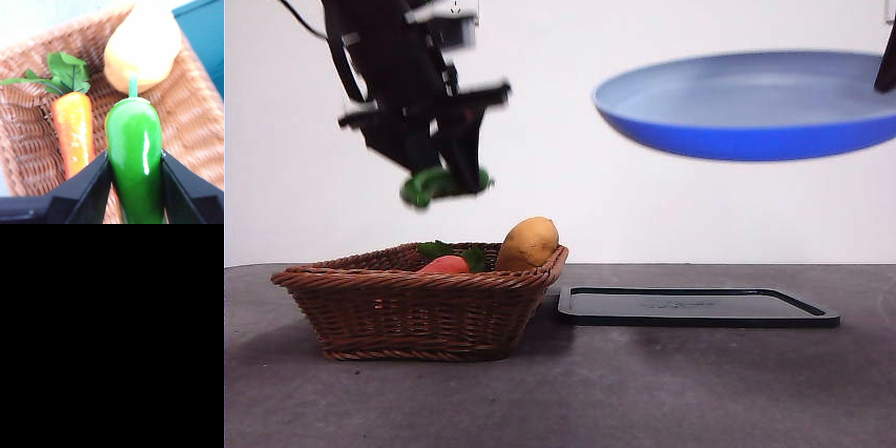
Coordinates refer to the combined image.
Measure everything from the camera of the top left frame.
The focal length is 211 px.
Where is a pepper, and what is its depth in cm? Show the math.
Location: (135, 154)
Opposite edges: (108, 154), (161, 149)
Apparent size = sqrt((161 - 108)^2 + (154 - 149)^2) = 53 px
Real size ≈ 2.7 cm
Depth = focal length * real size / apparent size = 211 * 2.7 / 53 = 10.7 cm
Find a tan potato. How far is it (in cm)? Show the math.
Location: (143, 49)
Opposite edges: (119, 90), (167, 8)
Apparent size = sqrt((167 - 119)^2 + (90 - 8)^2) = 95 px
Real size ≈ 9.3 cm
Depth = focal length * real size / apparent size = 211 * 9.3 / 95 = 20.7 cm
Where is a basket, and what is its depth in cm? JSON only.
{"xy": [206, 140], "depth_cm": 21.4}
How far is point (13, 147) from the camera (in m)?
0.193
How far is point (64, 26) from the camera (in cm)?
22.3
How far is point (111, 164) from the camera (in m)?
0.107
